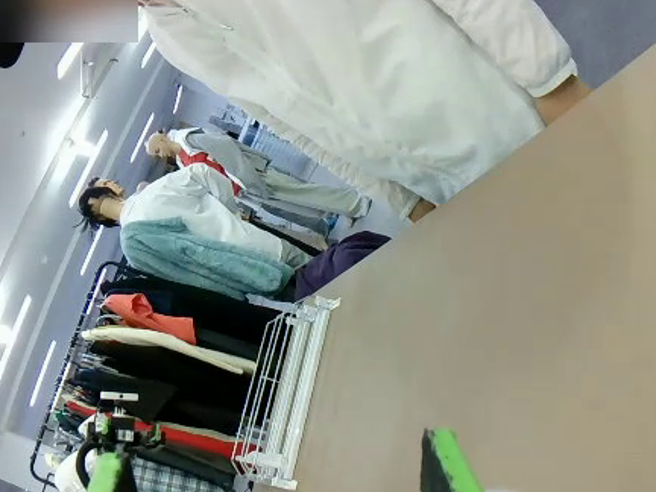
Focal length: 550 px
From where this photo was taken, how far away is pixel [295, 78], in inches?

About 28.1 inches.

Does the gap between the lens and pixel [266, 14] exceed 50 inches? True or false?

False

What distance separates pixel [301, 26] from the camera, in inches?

Looks like 26.0 inches.

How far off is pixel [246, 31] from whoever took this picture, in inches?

27.2 inches.

